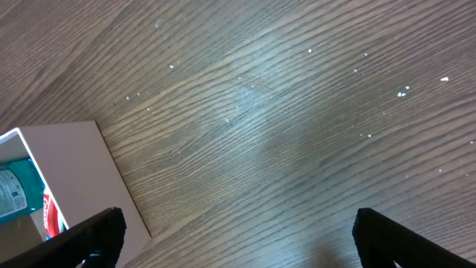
The left/right displacement of the bottle near [22, 186] relative to the tool tip is 12 inches to the left.
The scene depth at the bottle near [22, 186] is 13 inches.
